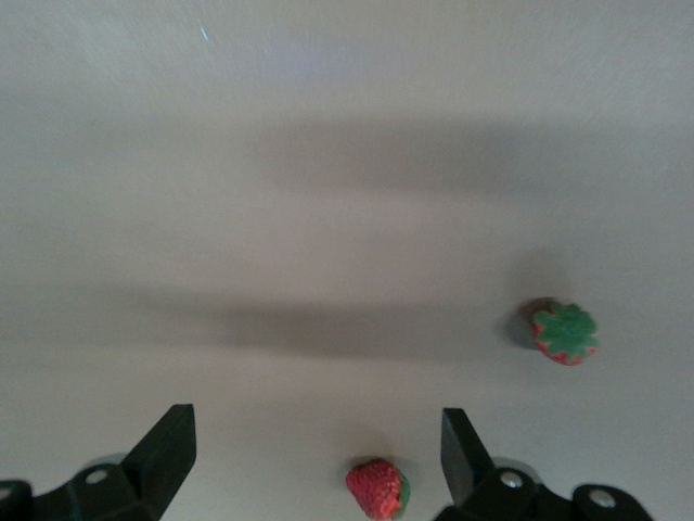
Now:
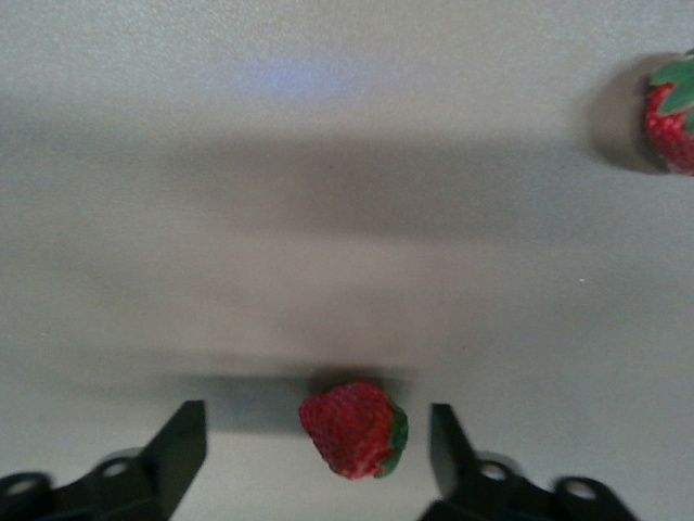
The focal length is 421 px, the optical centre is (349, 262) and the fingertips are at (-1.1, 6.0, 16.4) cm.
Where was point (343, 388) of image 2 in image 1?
[371, 466]
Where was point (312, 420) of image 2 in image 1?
[355, 487]
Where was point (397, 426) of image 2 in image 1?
[403, 490]
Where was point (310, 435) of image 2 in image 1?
[354, 496]
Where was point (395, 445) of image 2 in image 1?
[403, 502]
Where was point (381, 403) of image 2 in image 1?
[394, 477]
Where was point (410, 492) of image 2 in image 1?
out of view
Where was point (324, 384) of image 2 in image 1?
[360, 463]
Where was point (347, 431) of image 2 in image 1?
[376, 496]
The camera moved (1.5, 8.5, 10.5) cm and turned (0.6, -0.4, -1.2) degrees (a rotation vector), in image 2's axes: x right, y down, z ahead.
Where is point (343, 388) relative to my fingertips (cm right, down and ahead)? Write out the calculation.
Same point in image 1: (371, 466)
Lens distortion: small
Without the rotation = (371, 466) rotated by (-0.6, 0.4, 1.2) degrees = (370, 472)
Parallax in y = 472 - 388 = 84 px
Pixels from centre = 472 - 262 = 210 px
Depth = (focal length × move down - pixels from centre × move ahead) / parallax = (421 × 8.5 - 210 × 10.5) / 84 = (3578.5 - 2205) / 84 = 1373.5 / 84 = 16.4 cm
Right of the camera = (x - centre x) × depth / focal length = (343 - 349) × 16.4 / 421 = -0.2 cm
Down from the camera = (y - centre y) × depth / focal length = (388 - 262) × 16.4 / 421 = 4.9 cm
From the fingertips = (right, down, depth) - fingertips = (-0.2, 4.9, 16.4) - (-1.1, 6.0, 16.4) = (0.9, -1.1, 0.0) cm
Between the fingers? maybe
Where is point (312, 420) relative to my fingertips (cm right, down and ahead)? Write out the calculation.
Same point in image 1: (355, 487)
Lens distortion: small
Without the rotation = (355, 487) rotated by (-0.6, 0.4, 1.2) degrees = (353, 493)
Parallax in y = 493 - 420 = 73 px
Pixels from centre = 493 - 262 = 231 px
Depth = (focal length × move down - pixels from centre × move ahead) / parallax = (421 × 8.5 - 231 × 10.5) / 73 = (3578.5 - 2425.5) / 73 = 1153 / 73 = 15.8 cm
Right of the camera = (x - centre x) × depth / focal length = (312 - 349) × 15.8 / 421 = -1.4 cm
Down from the camera = (y - centre y) × depth / focal length = (420 - 262) × 15.8 / 421 = 5.9 cm
From the fingertips = (right, down, depth) - fingertips = (-1.4, 5.9, 15.8) - (-1.1, 6.0, 16.4) = (-0.3, -0.1, -0.6) cm
Between the fingers? yes
